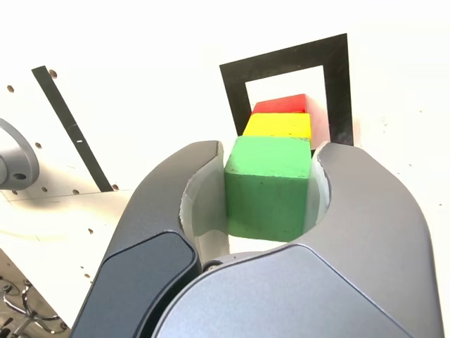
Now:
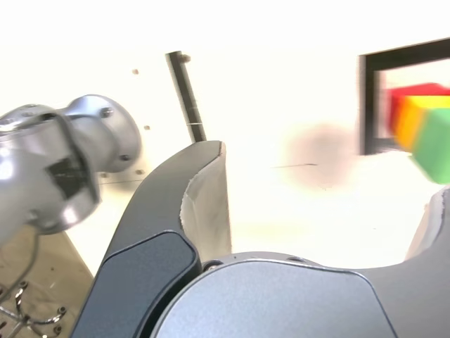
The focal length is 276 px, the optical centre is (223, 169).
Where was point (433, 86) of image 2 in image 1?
[301, 100]
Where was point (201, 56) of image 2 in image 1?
[66, 71]
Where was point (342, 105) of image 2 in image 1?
[216, 122]
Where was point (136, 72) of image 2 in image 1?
[12, 88]
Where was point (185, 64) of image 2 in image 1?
[53, 80]
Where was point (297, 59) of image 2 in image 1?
[158, 71]
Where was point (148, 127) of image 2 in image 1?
[39, 145]
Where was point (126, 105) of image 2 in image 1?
[12, 122]
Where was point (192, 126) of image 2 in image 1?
[77, 143]
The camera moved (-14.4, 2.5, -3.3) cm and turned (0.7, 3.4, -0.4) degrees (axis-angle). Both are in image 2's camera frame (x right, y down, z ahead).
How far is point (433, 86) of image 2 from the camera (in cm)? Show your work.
In image 1: (301, 100)
Lens distortion: small
Corrected for the turn = (301, 100) rotated by (-0.7, -3.4, 0.4) degrees = (284, 105)
Disparity in x = 284 - 433 = -149 px
Pixels from centre = 284 - 223 = 61 px
Depth = (focal length · move right - pixels from centre · move ahead) / disparity = (276 · (-14.4) - 61 · (-3.3)) / (-149) = (-3974.4 - (-201.3)) / (-149) = -3773.1 / (-149) = 25.3 cm
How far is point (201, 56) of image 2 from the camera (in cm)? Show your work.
In image 1: (66, 71)
Lens distortion: small
Corrected for the turn = (66, 71) rotated by (-0.7, -3.4, 0.4) degrees = (45, 70)
Disparity in x = 45 - 201 = -156 px
Pixels from centre = 45 - 223 = -178 px
Depth = (focal length · move right - pixels from centre · move ahead) / disparity = (276 · (-14.4) - (-178) · (-3.3)) / (-156) = (-3974.4 - 587.4) / (-156) = -4561.8 / (-156) = 29.2 cm
